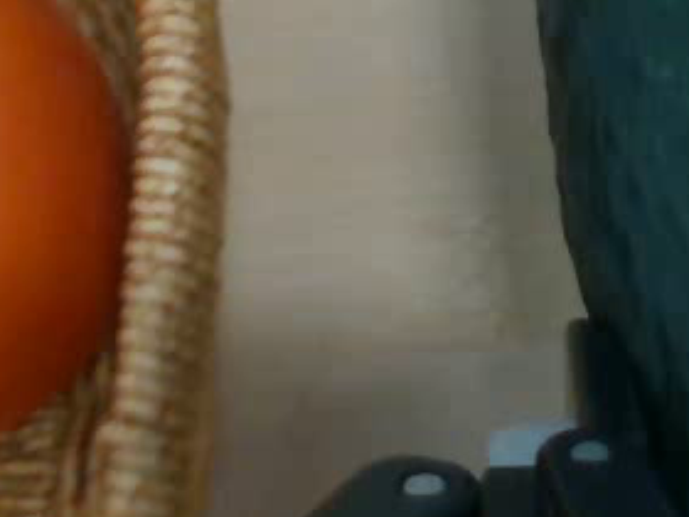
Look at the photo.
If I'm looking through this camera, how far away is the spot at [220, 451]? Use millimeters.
I'd estimate 260 mm.
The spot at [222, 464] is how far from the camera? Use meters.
About 0.260 m from the camera.
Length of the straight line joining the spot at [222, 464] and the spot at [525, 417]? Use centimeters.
Best guess: 5.3 cm.
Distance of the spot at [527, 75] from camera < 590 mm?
Yes.
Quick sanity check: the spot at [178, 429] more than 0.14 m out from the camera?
Yes.
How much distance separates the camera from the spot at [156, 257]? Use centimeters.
Close to 20.6 cm.
